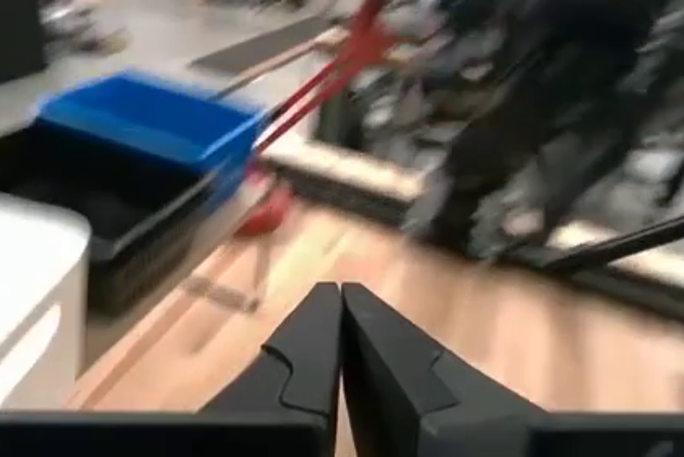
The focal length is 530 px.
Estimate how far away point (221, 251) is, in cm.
64.4
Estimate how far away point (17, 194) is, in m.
0.383
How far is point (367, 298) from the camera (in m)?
0.096
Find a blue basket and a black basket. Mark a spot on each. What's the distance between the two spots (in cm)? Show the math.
Blue basket: at (160, 116), depth ≈ 47.7 cm
Black basket: at (138, 195), depth ≈ 38.2 cm
Offset across the image ≈ 7.7 cm
Depth offset = 47.7 − 38.2 = 9.5 cm
Distance = √(offset across the image² + depth offset²) = √(7.7² + 9.5²) = 12.2 cm
